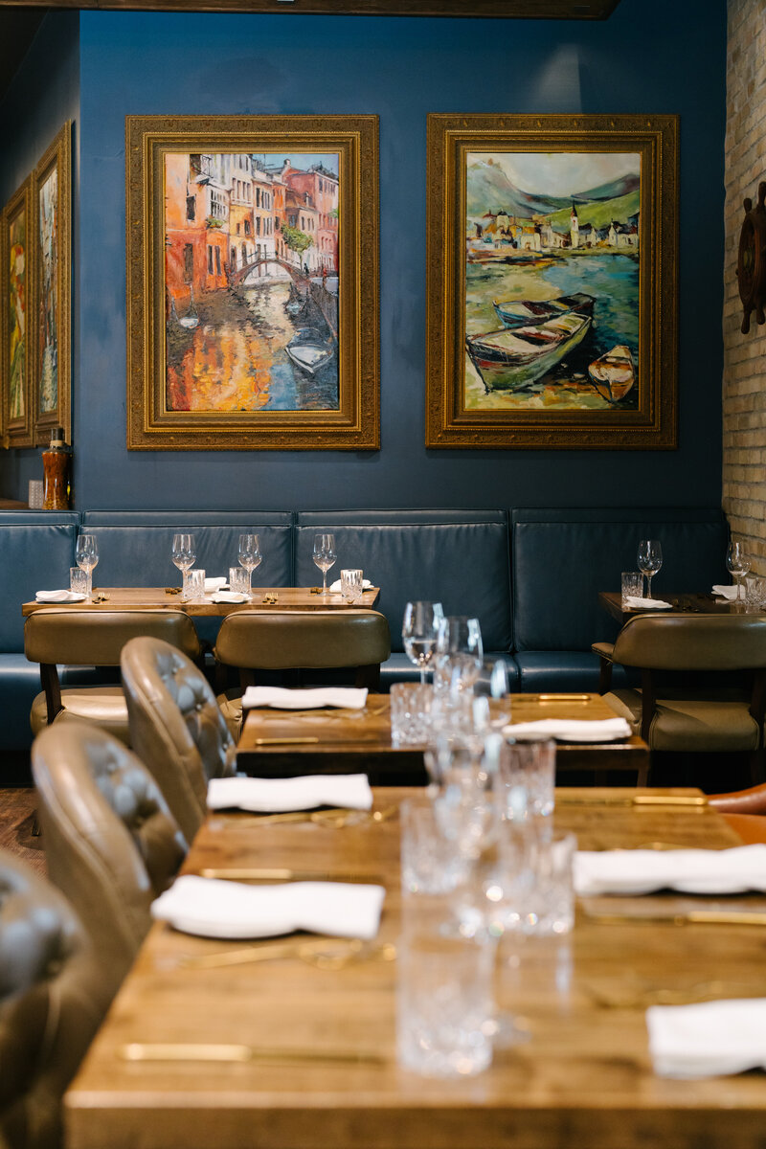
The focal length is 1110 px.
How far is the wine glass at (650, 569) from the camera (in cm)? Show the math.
Edge pixels: (649, 540), (649, 598)
True size: about 23.8 cm
Size in pixels = 598 - 540 = 58 px
Depth = focal length * true size / size in pixels = 1110 * 23.8 / 58 = 455.5 cm
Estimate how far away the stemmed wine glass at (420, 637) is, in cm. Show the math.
Edge pixels: (437, 602), (422, 683)
True size: about 16.8 cm
Size in pixels = sqrt((437 - 422)^2 + (683 - 602)^2) = 82 px
Depth = focal length * true size / size in pixels = 1110 * 16.8 / 82 = 227.4 cm
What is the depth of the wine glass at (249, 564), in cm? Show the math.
Edge pixels: (241, 534), (250, 594)
True size: about 23.5 cm
Size in pixels = sqrt((250 - 241)^2 + (594 - 534)^2) = 61 px
Depth = focal length * true size / size in pixels = 1110 * 23.5 / 61 = 427.6 cm
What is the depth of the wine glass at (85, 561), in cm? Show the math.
Edge pixels: (88, 534), (88, 595)
True size: about 23.6 cm
Size in pixels = 595 - 534 = 61 px
Depth = focal length * true size / size in pixels = 1110 * 23.6 / 61 = 429.4 cm
